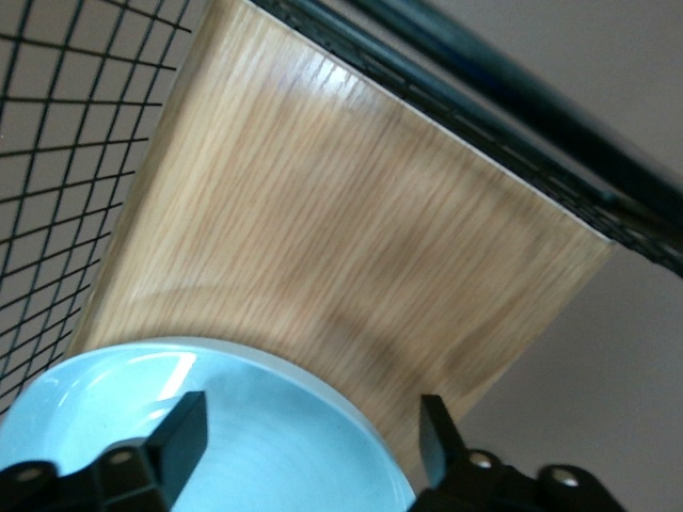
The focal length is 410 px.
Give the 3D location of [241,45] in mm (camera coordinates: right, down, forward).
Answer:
(-33, -68, 132)

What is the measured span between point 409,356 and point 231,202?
0.089 meters

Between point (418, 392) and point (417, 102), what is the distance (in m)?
0.109

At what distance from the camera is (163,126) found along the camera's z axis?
14.2cm

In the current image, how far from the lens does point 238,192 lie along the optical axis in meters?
0.148

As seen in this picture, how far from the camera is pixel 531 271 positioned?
0.480 ft

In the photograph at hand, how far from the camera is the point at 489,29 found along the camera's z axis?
0.255 metres

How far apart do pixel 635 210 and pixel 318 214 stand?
0.402 ft

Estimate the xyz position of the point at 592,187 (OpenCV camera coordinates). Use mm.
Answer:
(89, -25, 147)

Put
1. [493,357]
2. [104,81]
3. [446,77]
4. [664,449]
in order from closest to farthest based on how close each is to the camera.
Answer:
[493,357] < [446,77] < [104,81] < [664,449]

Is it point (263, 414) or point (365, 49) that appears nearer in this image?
point (365, 49)

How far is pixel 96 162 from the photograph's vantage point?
1.024ft

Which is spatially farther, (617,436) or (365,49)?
(617,436)

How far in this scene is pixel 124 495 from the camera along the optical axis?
0.309ft

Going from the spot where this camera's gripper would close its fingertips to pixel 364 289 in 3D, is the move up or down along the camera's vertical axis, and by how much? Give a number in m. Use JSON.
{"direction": "up", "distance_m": 0.048}

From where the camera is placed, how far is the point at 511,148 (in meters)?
0.140

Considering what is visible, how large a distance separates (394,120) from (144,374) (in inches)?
5.28

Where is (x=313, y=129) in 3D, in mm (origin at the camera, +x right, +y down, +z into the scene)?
(-10, -43, 138)

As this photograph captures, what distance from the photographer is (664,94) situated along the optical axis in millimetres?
256

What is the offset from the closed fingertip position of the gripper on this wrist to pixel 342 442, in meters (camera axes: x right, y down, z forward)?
(0.010, 0.014, 0.001)

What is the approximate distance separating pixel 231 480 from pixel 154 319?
0.079 meters

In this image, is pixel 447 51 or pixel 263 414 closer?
pixel 263 414

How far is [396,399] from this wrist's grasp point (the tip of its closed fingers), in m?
0.032

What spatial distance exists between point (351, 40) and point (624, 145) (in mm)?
228

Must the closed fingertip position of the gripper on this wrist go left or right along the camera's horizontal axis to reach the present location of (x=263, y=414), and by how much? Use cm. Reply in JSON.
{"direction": "left", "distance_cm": 2.2}

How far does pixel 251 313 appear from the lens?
0.161 meters

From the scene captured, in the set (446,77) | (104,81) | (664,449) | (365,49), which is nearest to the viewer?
(365,49)
